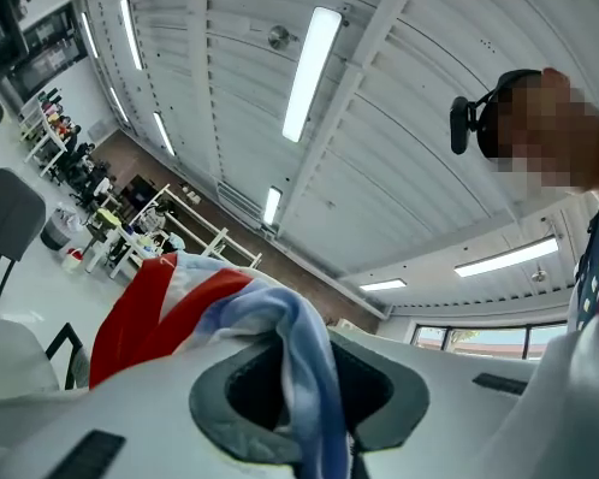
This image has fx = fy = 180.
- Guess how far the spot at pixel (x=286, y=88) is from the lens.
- About 164.9 centimetres.
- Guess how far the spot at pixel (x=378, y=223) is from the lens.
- About 252.9 centimetres.
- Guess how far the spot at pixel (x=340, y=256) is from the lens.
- About 398.5 centimetres.
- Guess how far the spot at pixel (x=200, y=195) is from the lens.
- About 461.0 centimetres.
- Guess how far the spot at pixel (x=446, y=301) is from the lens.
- About 303.7 centimetres.
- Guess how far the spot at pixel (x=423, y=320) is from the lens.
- About 366.4 centimetres.
